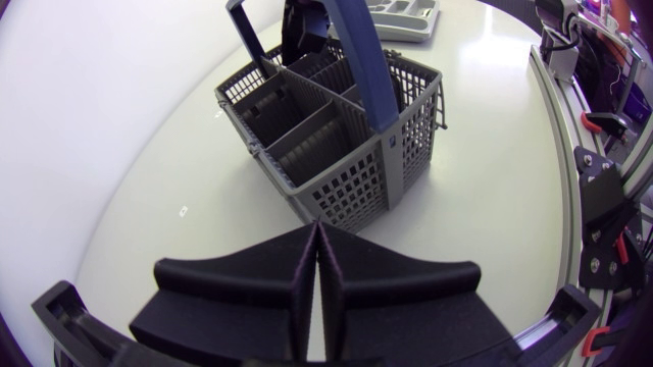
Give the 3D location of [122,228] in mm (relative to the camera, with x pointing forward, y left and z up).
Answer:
(367, 433, -139)

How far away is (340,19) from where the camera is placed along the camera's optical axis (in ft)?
0.336

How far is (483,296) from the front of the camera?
0.145 metres

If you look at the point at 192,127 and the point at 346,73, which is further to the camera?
the point at 192,127

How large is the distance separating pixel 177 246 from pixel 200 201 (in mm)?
82

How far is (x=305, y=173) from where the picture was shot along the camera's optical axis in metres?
0.225

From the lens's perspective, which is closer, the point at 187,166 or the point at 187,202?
the point at 187,202

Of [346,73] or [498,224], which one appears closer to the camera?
[498,224]

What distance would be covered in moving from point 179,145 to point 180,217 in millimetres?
208

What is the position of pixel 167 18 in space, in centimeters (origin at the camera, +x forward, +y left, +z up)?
(49.1, 45.8, 45.4)

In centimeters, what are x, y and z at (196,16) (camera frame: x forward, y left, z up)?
(56.9, 39.7, 49.4)

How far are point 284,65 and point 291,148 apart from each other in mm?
130

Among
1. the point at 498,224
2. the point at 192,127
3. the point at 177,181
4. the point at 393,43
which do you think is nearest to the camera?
the point at 498,224

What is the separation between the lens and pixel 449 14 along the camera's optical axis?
1.503 ft

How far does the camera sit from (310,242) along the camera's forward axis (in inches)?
3.12

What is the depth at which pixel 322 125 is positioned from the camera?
21.5 cm

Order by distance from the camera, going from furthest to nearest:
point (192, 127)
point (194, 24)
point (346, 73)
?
point (194, 24) > point (192, 127) > point (346, 73)

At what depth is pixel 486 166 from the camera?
216mm

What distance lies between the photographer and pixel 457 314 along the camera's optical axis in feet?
0.107

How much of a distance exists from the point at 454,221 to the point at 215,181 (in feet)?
1.096

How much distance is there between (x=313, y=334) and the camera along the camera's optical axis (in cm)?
17.7

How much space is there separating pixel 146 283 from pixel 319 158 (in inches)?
13.75

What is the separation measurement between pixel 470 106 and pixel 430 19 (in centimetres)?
27.0
